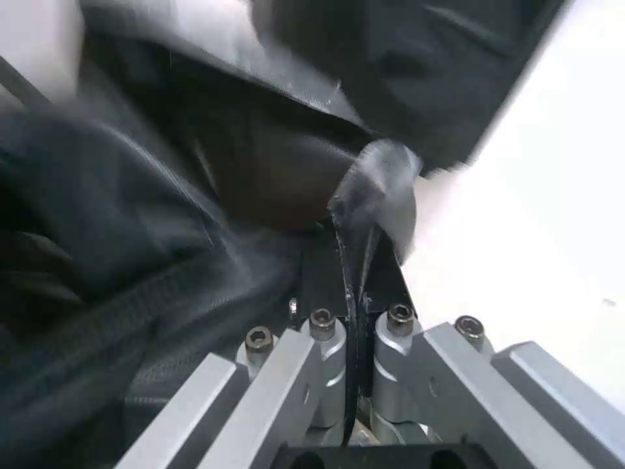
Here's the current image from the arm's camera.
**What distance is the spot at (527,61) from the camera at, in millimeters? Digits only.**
254

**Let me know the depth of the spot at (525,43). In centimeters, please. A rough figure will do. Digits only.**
24

